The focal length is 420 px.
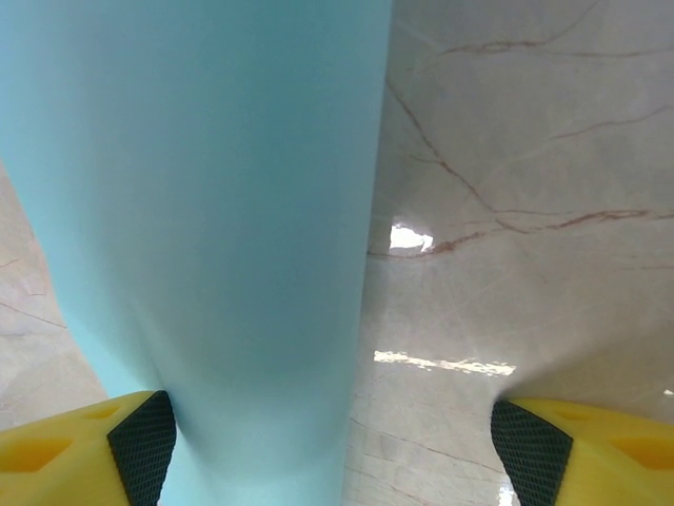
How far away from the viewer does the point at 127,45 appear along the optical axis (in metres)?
0.066

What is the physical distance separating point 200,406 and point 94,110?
0.075 meters

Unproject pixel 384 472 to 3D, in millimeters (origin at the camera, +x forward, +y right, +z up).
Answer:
(116, 15, -61)

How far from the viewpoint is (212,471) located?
0.123 m

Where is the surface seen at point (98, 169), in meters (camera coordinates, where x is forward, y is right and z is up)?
(0.083, -0.047, 0.017)

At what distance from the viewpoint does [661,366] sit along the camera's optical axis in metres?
0.072

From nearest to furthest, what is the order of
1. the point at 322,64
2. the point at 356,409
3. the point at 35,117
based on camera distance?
the point at 322,64 < the point at 35,117 < the point at 356,409

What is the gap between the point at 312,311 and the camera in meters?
0.085

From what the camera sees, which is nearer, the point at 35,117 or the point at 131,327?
the point at 35,117

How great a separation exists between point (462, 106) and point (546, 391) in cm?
5.9

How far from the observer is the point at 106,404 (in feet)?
0.269

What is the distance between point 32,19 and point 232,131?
39mm

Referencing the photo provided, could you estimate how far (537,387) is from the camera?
0.270ft

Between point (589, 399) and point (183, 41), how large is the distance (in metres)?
0.097

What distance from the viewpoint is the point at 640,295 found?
0.216 ft

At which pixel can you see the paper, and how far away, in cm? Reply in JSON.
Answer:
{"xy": [211, 211], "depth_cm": 7.8}

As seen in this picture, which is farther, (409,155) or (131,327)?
(131,327)

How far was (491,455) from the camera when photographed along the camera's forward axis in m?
0.098
